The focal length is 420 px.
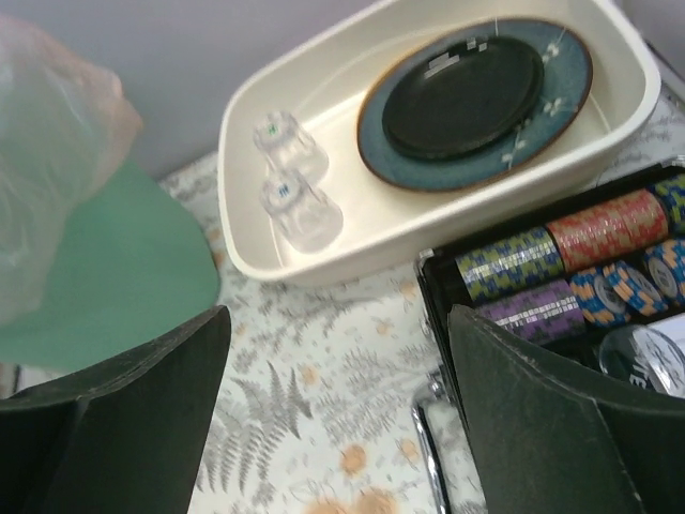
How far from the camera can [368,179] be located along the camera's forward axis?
44.2cm

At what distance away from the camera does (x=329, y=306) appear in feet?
1.300

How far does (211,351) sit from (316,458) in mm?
250

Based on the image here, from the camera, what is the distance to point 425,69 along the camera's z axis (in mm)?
435

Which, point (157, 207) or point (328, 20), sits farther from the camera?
point (328, 20)

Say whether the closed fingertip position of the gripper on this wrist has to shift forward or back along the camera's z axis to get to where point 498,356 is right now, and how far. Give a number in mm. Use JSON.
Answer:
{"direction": "back", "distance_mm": 48}

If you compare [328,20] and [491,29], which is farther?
[328,20]

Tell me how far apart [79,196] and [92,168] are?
25 mm

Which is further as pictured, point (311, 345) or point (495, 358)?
point (311, 345)

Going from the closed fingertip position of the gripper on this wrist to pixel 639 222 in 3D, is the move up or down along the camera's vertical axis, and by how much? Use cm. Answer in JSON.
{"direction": "up", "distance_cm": 4.5}

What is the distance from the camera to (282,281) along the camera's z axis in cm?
33.9

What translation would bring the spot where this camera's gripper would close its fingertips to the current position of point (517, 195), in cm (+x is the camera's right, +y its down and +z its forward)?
(12.2, -6.5, 14.1)

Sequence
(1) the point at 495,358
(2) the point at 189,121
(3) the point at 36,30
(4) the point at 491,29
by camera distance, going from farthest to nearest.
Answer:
1. (2) the point at 189,121
2. (4) the point at 491,29
3. (3) the point at 36,30
4. (1) the point at 495,358

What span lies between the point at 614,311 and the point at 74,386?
0.974 ft

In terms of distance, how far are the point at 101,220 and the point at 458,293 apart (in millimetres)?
279

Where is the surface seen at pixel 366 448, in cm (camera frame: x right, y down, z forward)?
(1.8, 14.5, 32.6)

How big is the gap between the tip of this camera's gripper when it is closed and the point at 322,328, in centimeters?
24.4

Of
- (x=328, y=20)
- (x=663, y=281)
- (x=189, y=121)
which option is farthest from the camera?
(x=189, y=121)

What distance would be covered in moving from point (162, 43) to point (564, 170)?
1.396 ft

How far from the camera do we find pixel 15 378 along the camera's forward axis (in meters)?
0.539

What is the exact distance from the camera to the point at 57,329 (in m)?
0.347

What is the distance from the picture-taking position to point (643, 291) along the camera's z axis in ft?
0.861

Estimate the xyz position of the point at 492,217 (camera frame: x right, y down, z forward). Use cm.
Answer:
(11.2, -3.3, 31.3)

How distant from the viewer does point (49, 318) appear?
1.093 feet

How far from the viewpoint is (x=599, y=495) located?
65 millimetres

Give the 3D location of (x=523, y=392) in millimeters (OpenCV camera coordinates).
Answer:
(38, 27, 87)

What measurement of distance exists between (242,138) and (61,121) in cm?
19.5
